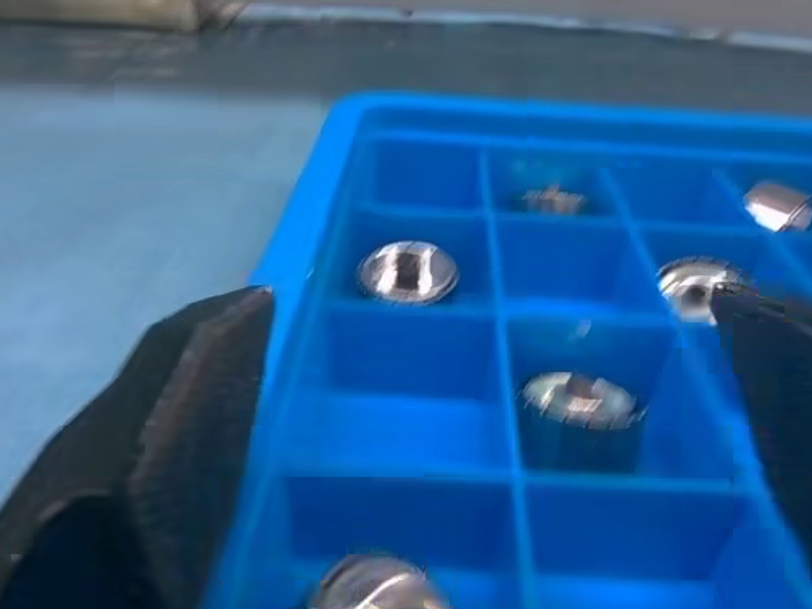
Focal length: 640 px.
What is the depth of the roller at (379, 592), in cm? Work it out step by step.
Physical span ≈ 2.4 cm
Edge pixels: (313, 592), (439, 592)
Span in the image = 439 - 313 = 126 px
Distance from the camera = focal length * physical span / span in the image = 640 * 2.4 / 126 = 12.2 cm
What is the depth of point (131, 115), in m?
0.396
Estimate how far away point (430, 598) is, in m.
0.119
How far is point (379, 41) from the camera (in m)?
0.552
